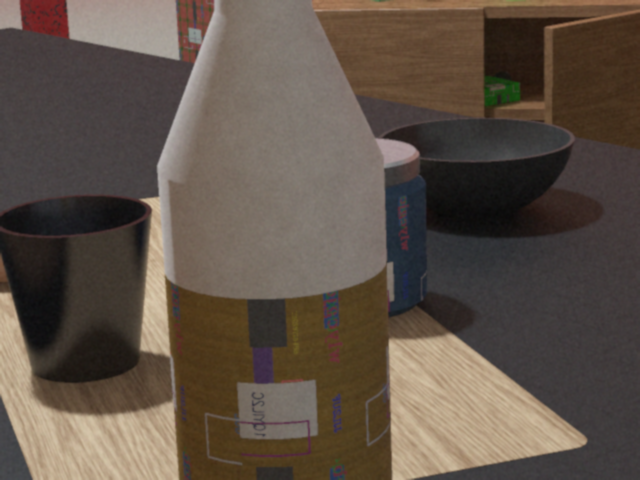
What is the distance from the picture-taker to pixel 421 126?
1.18 meters

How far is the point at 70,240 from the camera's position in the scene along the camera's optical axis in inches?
31.09

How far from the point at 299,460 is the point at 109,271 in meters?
0.33

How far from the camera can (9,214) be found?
2.769 feet

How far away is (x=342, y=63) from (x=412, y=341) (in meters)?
1.45

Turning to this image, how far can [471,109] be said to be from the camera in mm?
2265

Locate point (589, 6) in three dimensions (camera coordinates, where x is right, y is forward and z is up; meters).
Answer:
(0.392, 2.207, 0.340)

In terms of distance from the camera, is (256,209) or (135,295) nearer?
(256,209)

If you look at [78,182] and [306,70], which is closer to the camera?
[306,70]

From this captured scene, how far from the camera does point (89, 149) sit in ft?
4.51

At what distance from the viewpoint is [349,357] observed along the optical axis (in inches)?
19.60

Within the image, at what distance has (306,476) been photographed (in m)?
0.50

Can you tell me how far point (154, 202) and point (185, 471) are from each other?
0.68 metres

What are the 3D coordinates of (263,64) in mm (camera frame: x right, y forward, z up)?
(-18, 478, 55)

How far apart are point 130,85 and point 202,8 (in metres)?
4.14

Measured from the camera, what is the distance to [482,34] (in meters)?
2.23

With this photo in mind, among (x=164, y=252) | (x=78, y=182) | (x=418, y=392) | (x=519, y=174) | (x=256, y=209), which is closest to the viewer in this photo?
(x=256, y=209)

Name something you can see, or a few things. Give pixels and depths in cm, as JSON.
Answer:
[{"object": "cup", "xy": [78, 282], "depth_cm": 80.0}]
